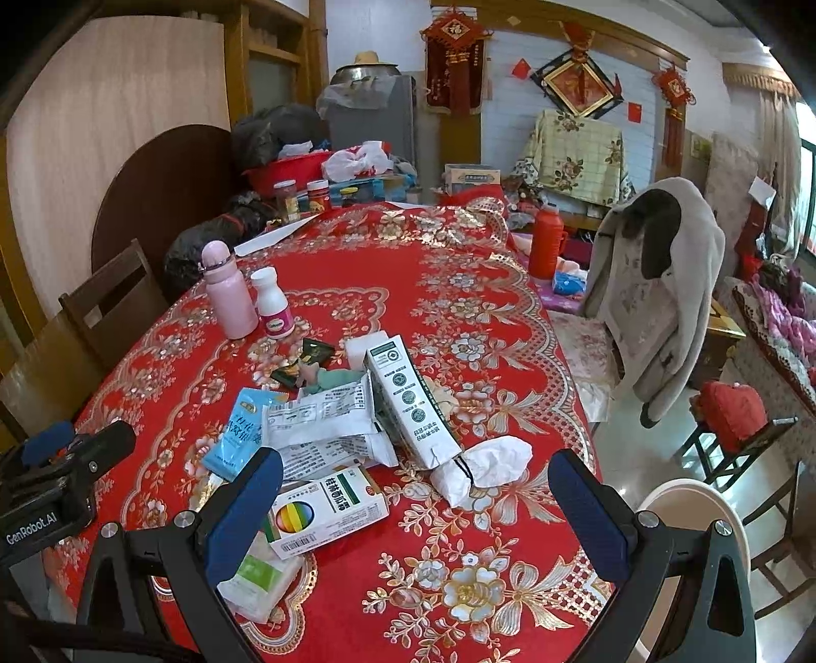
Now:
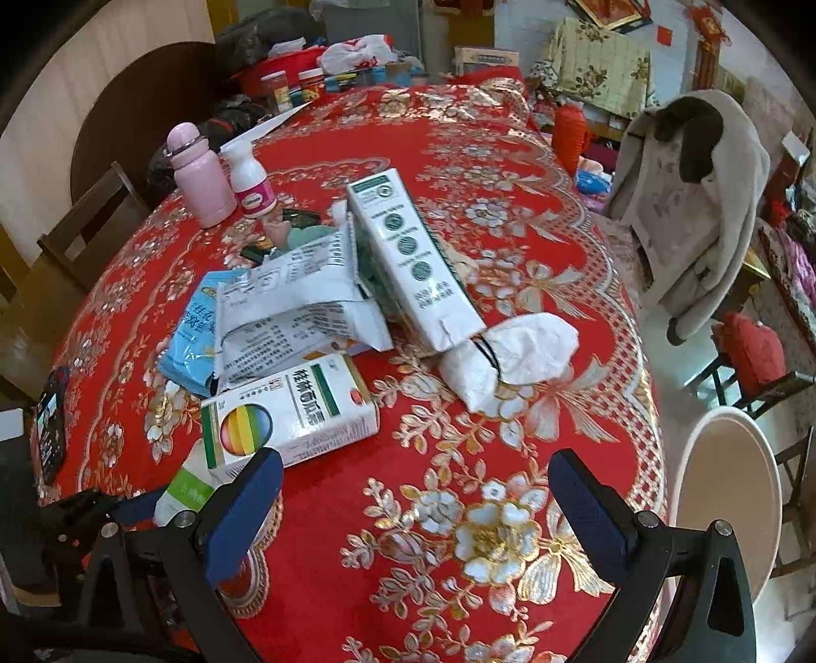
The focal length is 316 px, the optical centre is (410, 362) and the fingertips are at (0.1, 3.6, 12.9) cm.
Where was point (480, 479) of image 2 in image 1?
[460, 552]
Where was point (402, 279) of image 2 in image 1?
[405, 421]
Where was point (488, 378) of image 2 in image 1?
[464, 485]
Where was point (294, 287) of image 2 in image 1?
[330, 423]
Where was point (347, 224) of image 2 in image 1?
[366, 377]
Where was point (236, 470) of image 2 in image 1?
[288, 543]
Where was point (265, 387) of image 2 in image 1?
[306, 490]
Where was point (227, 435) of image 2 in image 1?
[280, 521]
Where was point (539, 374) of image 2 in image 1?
[502, 479]
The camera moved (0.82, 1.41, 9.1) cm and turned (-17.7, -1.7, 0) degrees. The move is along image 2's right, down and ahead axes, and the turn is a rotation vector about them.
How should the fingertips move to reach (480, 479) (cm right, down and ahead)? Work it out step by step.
Match in image 1: (460, 552)
Lens distortion: too large to triangulate
Depth ≈ 17.4 cm
Right of the camera ≈ 4.1 cm
Down from the camera ≈ 6.9 cm
Offset = (right, down, depth) - fingertips = (4.1, 6.9, 17.4) - (0.1, 3.6, 12.9) = (4.0, 3.3, 4.5) cm
Between the fingers? no
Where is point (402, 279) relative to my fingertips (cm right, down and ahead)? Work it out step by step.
Match in image 1: (405, 421)
Lens distortion: too large to triangulate
Depth ≈ 17.1 cm
Right of the camera = (x - centre x) · depth / focal length = (402 - 410) · 17.1 / 316 = -0.4 cm
Down from the camera = (y - centre y) · depth / focal length = (279 - 362) · 17.1 / 316 = -4.5 cm
Offset = (right, down, depth) - fingertips = (-0.4, -4.5, 17.1) - (0.1, 3.6, 12.9) = (-0.5, -8.1, 4.2) cm
Between the fingers? no
